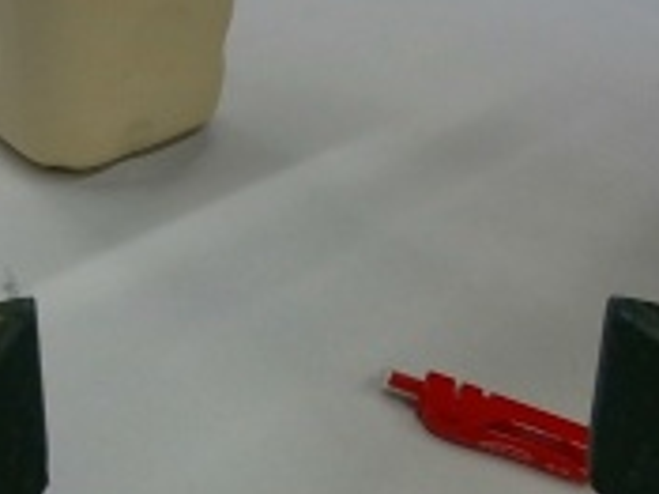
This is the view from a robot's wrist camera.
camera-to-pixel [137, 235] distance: 26.1 cm
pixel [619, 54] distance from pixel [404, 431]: 30.1 cm
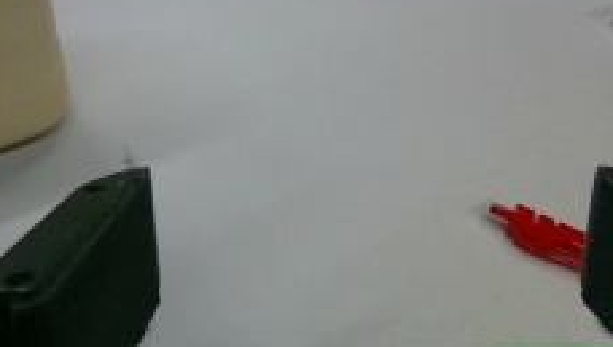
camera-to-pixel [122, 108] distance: 26.0 cm
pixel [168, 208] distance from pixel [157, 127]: 4.6 cm
